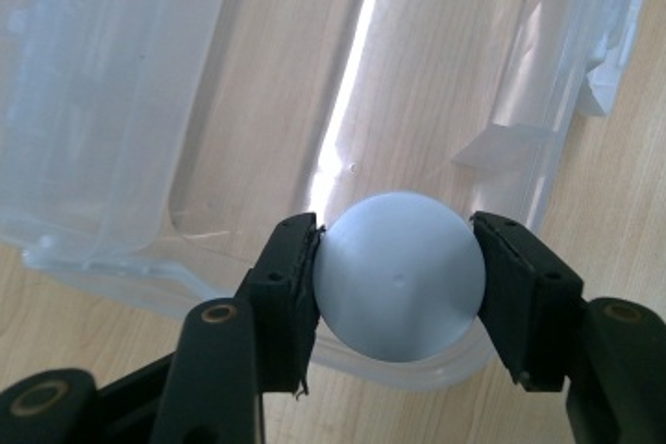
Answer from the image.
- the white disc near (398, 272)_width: 3.7cm
